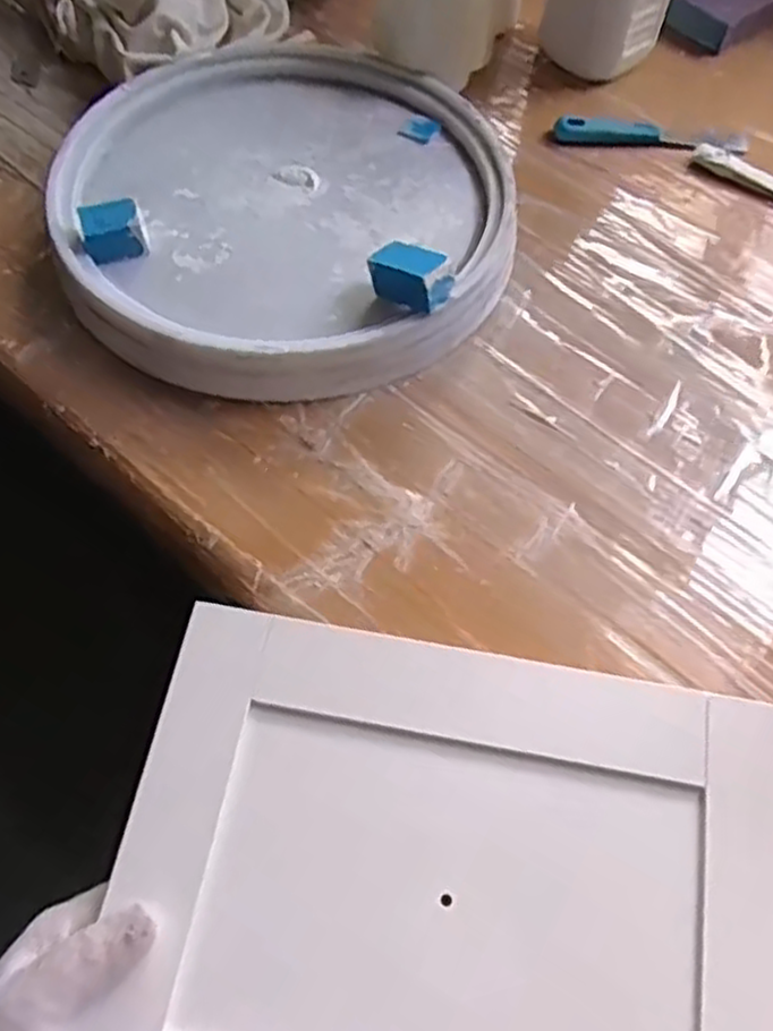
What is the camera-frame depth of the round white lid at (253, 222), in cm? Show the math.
Edges: (46, 222), (516, 222)
Actual size across the view ≈ 30.4 cm
Apparent size = 516 - 46 = 470 px
Focal length ≈ 830 px
Depth = focal length × actual size / apparent size = 830 × 30.4 / 470 = 53.7 cm
